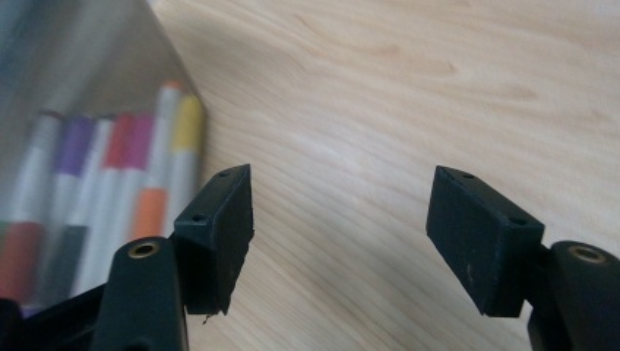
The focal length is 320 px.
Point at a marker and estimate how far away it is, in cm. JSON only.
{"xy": [190, 120], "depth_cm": 21.6}
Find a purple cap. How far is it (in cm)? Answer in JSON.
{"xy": [78, 133], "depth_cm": 22.2}
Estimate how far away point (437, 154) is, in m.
0.188
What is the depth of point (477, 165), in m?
0.180
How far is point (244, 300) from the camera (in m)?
0.173
